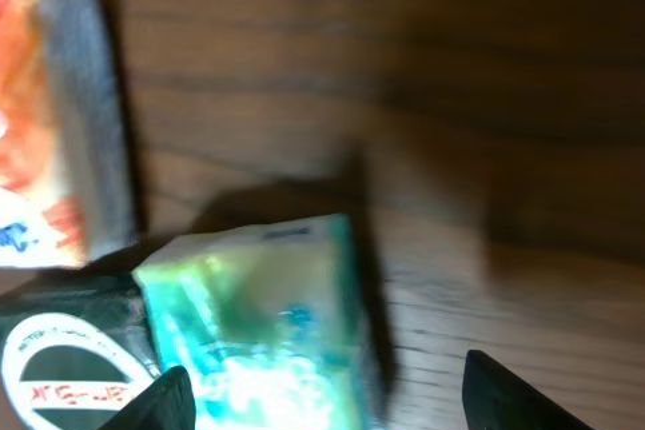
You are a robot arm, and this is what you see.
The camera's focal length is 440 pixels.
Operator: In the image from the wrist camera, what shift lines the gripper up on the orange packet?
A) right: 0.073 meters, then down: 0.064 meters
B) left: 0.073 meters, then up: 0.064 meters
C) left: 0.073 meters, then down: 0.064 meters
D) right: 0.073 meters, then up: 0.064 meters
Robot: B
Operator: How much reach is still needed along the approach axis to get level with the orange packet?
A) 0.023 meters
B) 0.034 meters
C) 0.015 meters
D) 0.053 meters
Robot: B
